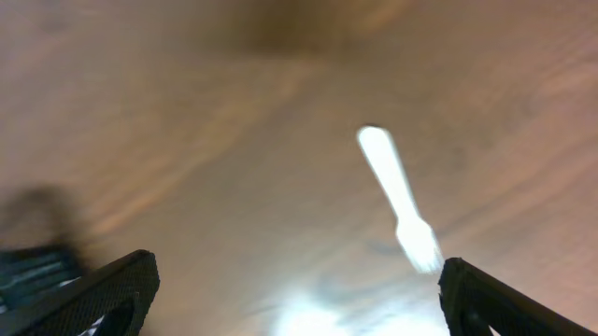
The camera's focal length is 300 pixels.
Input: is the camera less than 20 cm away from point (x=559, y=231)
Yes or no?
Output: No
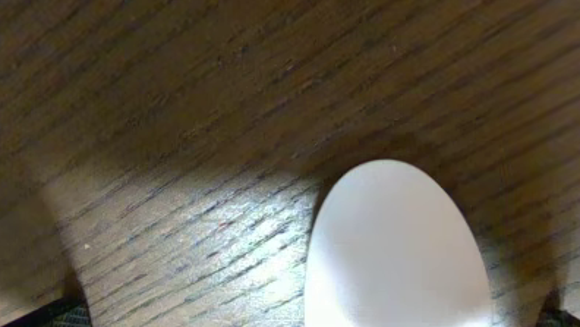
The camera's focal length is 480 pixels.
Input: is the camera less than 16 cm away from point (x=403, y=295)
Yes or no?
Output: Yes
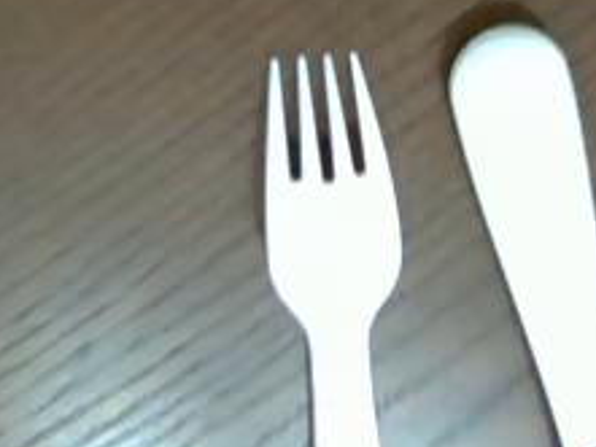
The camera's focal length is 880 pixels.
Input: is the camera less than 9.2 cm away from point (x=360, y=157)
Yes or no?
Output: No
